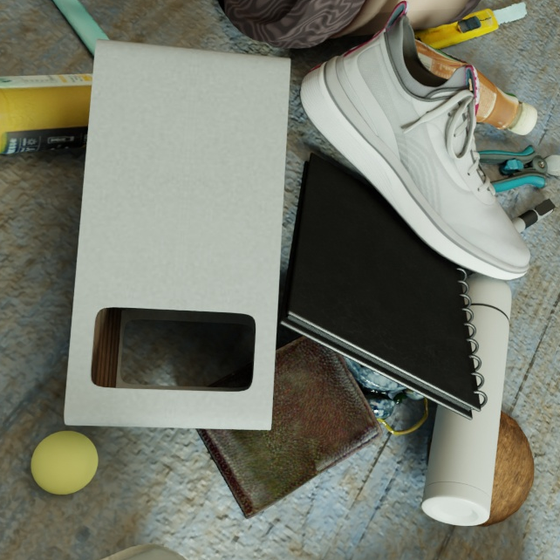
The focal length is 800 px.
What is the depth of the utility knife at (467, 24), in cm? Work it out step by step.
Edge pixels: (420, 41), (525, 4)
Real size across the line of sight ≈ 12.3 cm
Apparent size = √((525 − 420)² + (41 − 4)²) = 111 px
Depth = focal length × real size ÷ apparent size = 800 × 12.3 ÷ 111 = 88.6 cm
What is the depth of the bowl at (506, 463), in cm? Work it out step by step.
Edge pixels: (506, 413), (484, 525)
Real size across the line of sight ≈ 9.9 cm
Apparent size = √((506 − 484)² + (525 − 413)²) = 114 px
Depth = focal length × real size ÷ apparent size = 800 × 9.9 ÷ 114 = 69.5 cm
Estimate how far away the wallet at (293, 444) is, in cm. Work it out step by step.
Edge pixels: (215, 465), (354, 378)
Real size across the line of sight ≈ 12.1 cm
Apparent size = √((354 − 215)² + (465 − 378)²) = 164 px
Depth = focal length × real size ÷ apparent size = 800 × 12.1 ÷ 164 = 59.0 cm
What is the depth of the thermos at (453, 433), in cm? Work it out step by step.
Edge pixels: (489, 278), (451, 524)
Real size across the line of sight ≈ 21.1 cm
Apparent size = √((489 − 451)² + (524 − 278)²) = 249 px
Depth = focal length × real size ÷ apparent size = 800 × 21.1 ÷ 249 = 67.8 cm
